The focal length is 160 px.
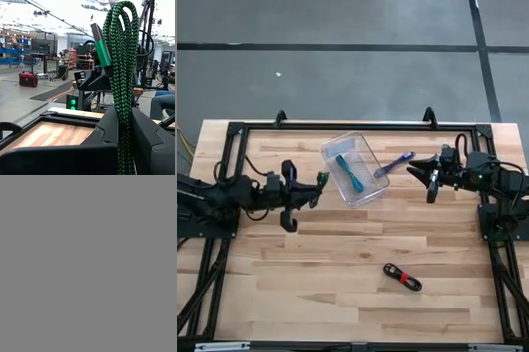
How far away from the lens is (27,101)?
381.5cm

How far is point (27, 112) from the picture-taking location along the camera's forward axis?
323.3 centimetres

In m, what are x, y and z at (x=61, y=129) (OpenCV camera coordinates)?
(-0.105, 0.177, 0.677)

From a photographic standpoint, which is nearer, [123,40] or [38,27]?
[123,40]

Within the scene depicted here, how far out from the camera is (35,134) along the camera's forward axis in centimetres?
63.9

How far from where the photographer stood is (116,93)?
9.6 cm

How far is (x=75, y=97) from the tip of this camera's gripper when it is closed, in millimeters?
2598

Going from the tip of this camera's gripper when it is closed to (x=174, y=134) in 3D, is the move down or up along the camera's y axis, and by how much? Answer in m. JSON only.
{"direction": "down", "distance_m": 0.180}

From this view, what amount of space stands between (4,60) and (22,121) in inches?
147.84

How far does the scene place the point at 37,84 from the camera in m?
5.305

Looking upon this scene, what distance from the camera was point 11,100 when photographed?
3.852 metres

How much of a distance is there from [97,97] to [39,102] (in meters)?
1.553

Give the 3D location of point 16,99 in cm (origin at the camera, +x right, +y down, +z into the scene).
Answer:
(-159.8, 28.6, 390.5)

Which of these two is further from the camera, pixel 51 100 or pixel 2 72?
pixel 2 72

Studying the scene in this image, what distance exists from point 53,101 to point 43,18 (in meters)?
3.234

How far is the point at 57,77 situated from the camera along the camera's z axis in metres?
5.974

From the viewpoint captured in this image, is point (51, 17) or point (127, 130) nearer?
point (127, 130)

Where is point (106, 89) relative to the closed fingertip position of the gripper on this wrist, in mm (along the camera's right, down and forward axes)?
(28, -14, 344)

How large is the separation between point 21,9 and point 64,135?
6.005 meters

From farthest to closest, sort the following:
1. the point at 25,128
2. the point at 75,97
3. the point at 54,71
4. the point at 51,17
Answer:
1. the point at 54,71
2. the point at 51,17
3. the point at 75,97
4. the point at 25,128

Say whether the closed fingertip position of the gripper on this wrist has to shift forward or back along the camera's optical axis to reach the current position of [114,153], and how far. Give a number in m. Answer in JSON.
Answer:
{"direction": "back", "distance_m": 0.071}

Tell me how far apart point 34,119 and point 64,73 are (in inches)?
206.95

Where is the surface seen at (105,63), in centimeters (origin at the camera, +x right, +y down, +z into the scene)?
(1.2, -1.5, 10.0)

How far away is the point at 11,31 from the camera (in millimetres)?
5699

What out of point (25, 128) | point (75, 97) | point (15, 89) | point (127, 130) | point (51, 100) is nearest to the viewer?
point (127, 130)

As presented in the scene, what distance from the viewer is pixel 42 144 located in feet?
1.874

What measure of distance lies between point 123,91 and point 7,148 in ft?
1.849
